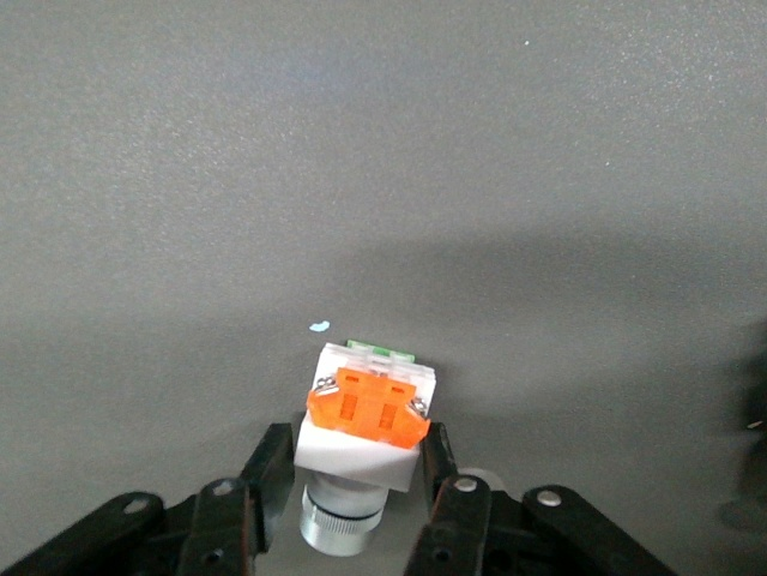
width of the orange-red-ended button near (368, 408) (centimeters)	1.9
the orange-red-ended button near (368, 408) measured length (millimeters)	36
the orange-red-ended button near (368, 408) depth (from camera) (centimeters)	13.8
